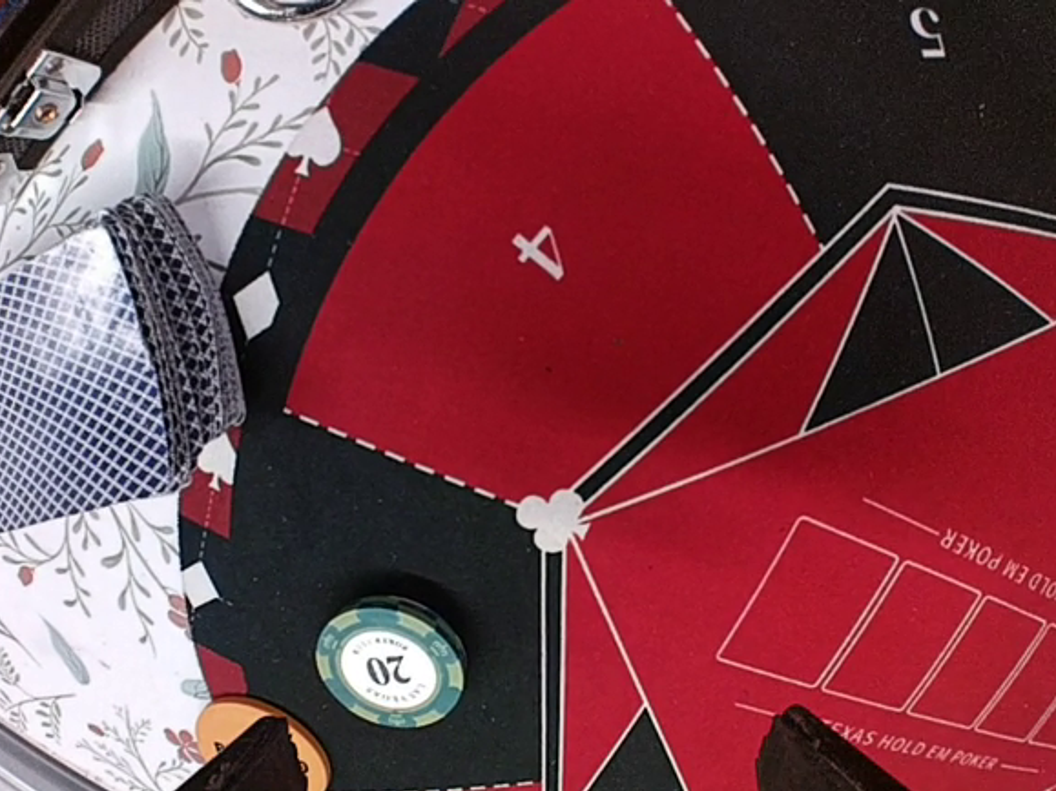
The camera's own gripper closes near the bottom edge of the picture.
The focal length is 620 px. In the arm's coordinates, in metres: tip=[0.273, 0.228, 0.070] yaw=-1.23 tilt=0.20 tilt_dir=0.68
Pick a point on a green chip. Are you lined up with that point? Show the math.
Green chip: at (393, 660)
Where the gripper would land: (545, 585)
Error right in the image ~ -0.038 m
Error up in the image ~ -0.018 m
Image right, in the arm's axes = (cos(yaw), sin(yaw)) = (cos(-1.23), sin(-1.23)) = (0.334, -0.942)
Image up, in the arm's axes = (-sin(yaw), cos(yaw)) = (0.942, 0.334)
Move = error right * image right + error up * image up = -0.038 * (0.334, -0.942) + (-0.018) * (0.942, 0.334) = (-0.030, 0.030) m
New position = tip + move = (0.273, 0.228) + (-0.030, 0.030) = (0.243, 0.258) m
Length of the move = sqrt((-0.030)**2 + 0.030**2) = 0.042 m
Lined up (within 0.02 m)? 0.042 >= 0.02, so no
